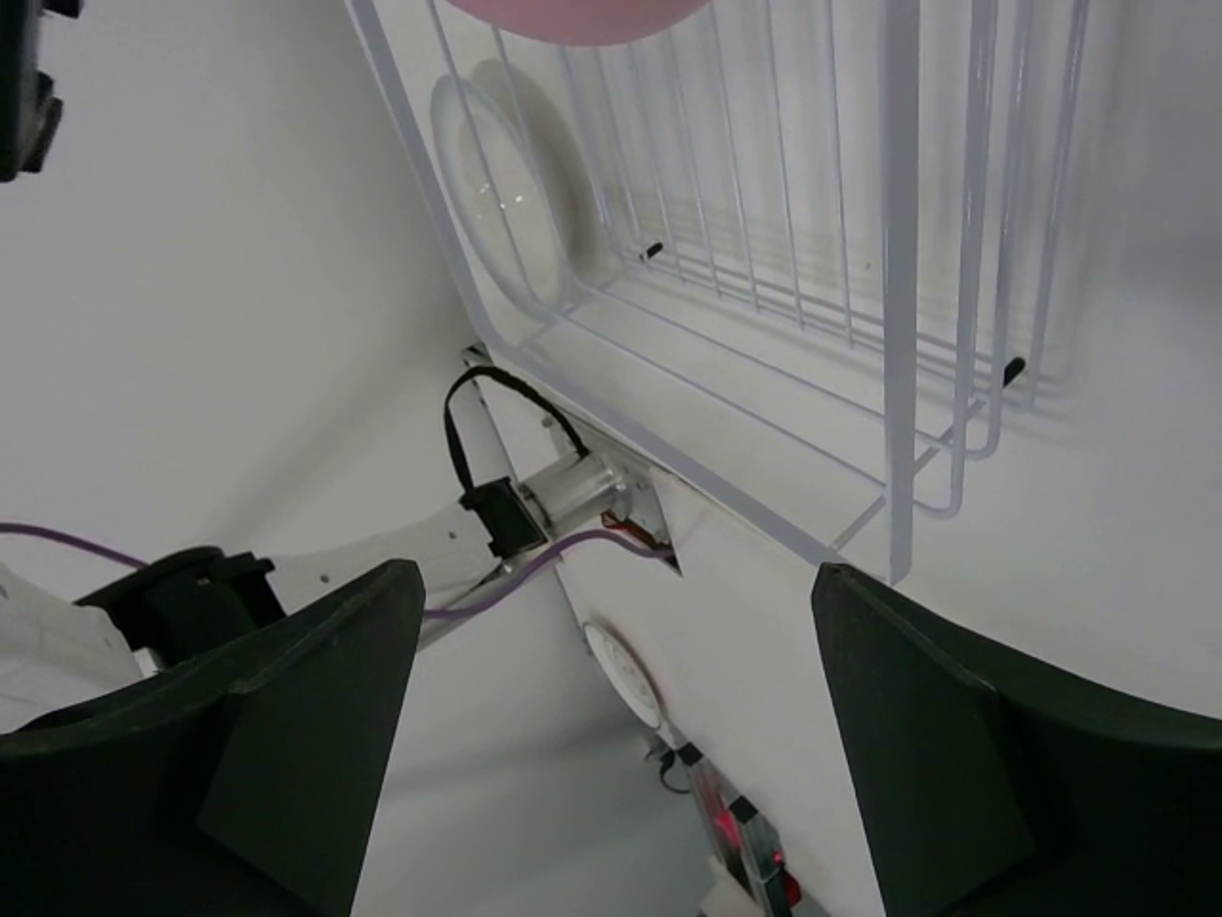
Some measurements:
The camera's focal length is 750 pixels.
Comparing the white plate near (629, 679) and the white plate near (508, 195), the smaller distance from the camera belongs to the white plate near (508, 195).
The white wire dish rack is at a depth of 13.6 inches.
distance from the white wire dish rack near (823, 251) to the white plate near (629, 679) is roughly 34.3 inches
